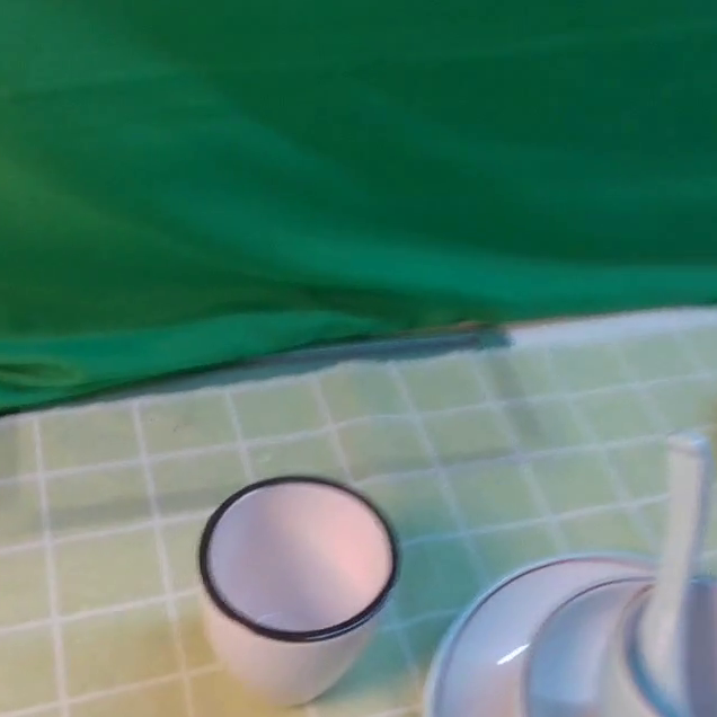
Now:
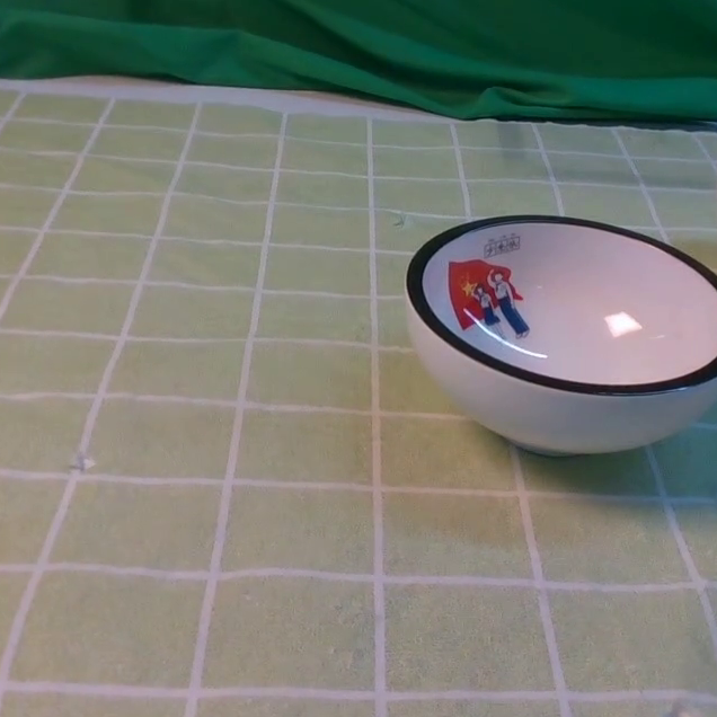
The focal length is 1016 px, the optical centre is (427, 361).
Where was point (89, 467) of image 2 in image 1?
out of view
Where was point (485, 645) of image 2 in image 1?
out of view
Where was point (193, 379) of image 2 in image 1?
out of view
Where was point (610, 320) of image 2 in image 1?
out of view
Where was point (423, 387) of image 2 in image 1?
out of view
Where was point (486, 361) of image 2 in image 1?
out of view
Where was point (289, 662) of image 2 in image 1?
out of view
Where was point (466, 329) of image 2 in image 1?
out of view
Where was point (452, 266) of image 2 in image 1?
out of view
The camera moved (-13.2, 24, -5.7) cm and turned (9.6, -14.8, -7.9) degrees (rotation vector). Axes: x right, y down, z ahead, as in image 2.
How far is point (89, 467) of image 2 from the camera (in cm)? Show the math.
In image 1: out of view, so can't triangulate
Estimated depth ≈ 33.2 cm
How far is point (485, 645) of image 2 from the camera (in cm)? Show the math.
In image 1: out of view, so can't triangulate
Estimated depth ≈ 28.7 cm
